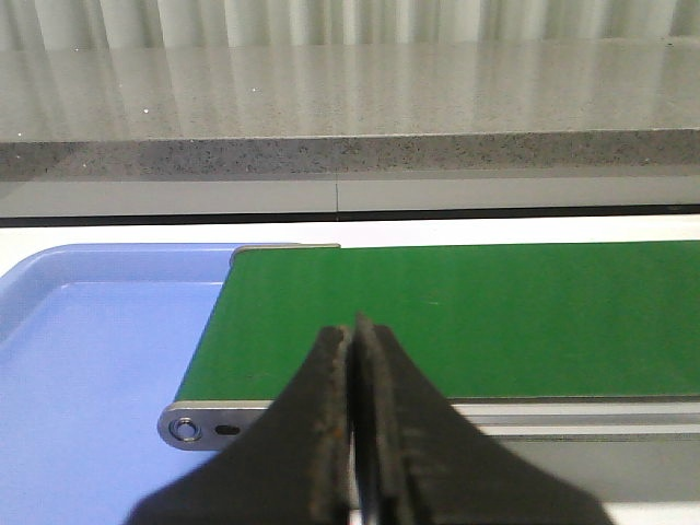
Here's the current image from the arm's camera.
Estimate the distance that separates the blue tray at (x=100, y=360) and the green belt at (x=459, y=316). Answer in millimetres. Digits only.
253
Could you tell me how far apart the spot at (x=447, y=276) and the spot at (x=38, y=242) really are, in millimetres? Digits only.
422
From the camera's point of view, is the blue tray at (x=100, y=360) more than 200 mm away? Yes or no?
Yes.
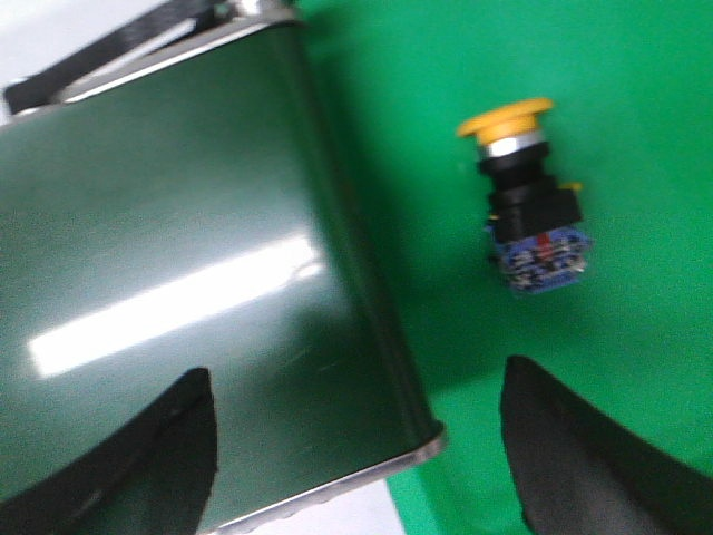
Estimate the distance that separates the button at (x=526, y=195) and the spot at (x=250, y=167). Answer in millimetres. Digits only.
110
Could you tell me how far apart the spot at (x=261, y=64) and the spot at (x=677, y=336) really are, in millimetres? Digits only.
214
From the camera's point of view, is the dark green belt at (x=178, y=256) more than 370 mm away? Yes or no?
No.
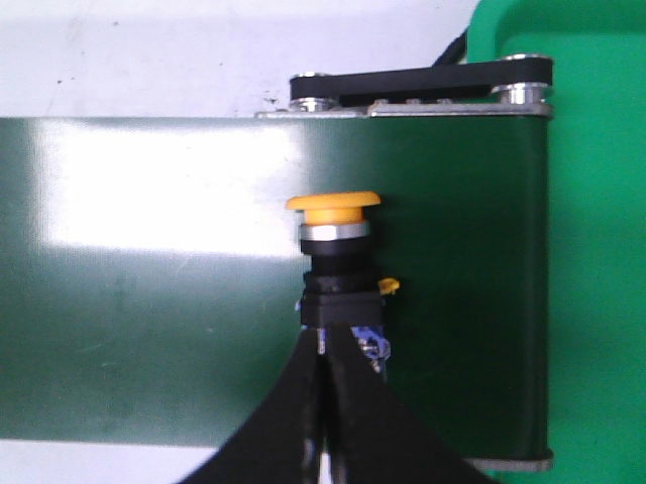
Estimate the distance that separates the spot at (x=192, y=282) and the black roller bracket at (x=424, y=85). Answer in millimetres. Digits only.
135
Could you tell me how far apart the button at (x=333, y=243) and the dark green conveyor belt at (x=152, y=304) really are, in millimetres? Digits only.
87
From the camera's point of view, is the black roller bracket at (x=424, y=85) more than 150 mm away? Yes or no?
Yes.
